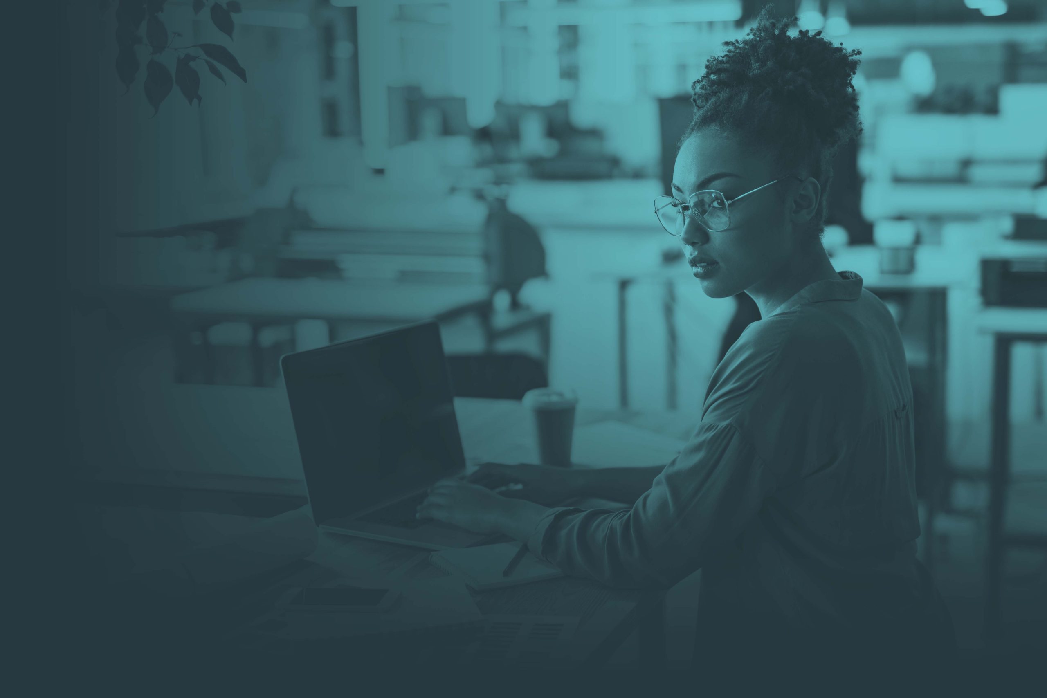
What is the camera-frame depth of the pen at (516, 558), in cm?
104.6
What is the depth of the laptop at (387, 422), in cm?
123.5
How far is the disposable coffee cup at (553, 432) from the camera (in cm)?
142.5
